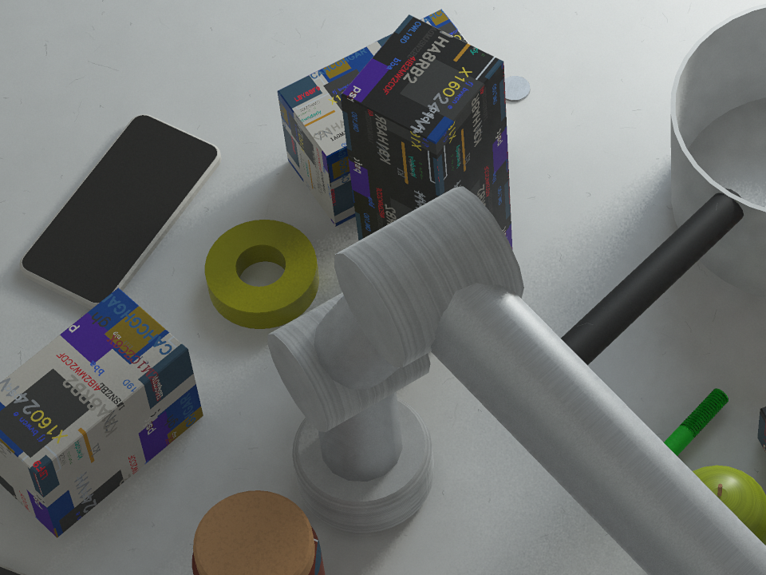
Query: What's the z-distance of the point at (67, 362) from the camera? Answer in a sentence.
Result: From the viewpoint of this photo, the point at (67, 362) is 1.66 m away.
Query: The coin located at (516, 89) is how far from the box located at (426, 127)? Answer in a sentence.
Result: In the real scene, the box located at (426, 127) and the coin located at (516, 89) are separated by 0.27 m, point to point.
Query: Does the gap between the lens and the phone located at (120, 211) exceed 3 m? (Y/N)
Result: N
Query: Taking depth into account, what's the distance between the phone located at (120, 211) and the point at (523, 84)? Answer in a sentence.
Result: The segment joining the phone located at (120, 211) and the point at (523, 84) has a length of 0.28 m.
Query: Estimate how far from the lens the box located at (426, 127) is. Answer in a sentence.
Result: In this image, the depth of the box located at (426, 127) is roughly 1.59 m.
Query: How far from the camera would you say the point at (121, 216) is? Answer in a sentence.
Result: Looking through the camera, the point at (121, 216) is about 1.80 m away.
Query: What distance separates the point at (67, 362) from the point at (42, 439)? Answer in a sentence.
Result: Between the point at (67, 362) and the point at (42, 439), the distance is 0.05 m.
